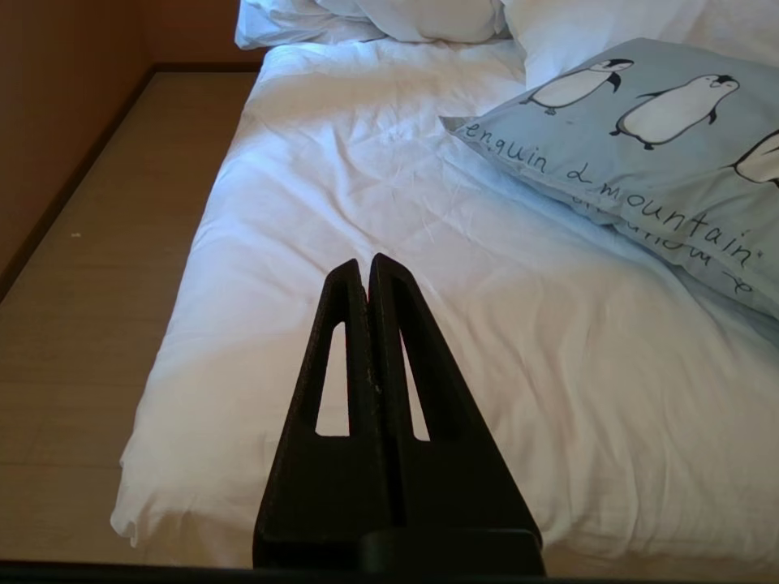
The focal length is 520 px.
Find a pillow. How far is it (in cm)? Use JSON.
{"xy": [675, 153], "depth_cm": 52.0}
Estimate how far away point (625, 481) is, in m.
0.417
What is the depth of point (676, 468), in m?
0.419
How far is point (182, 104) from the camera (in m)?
2.257
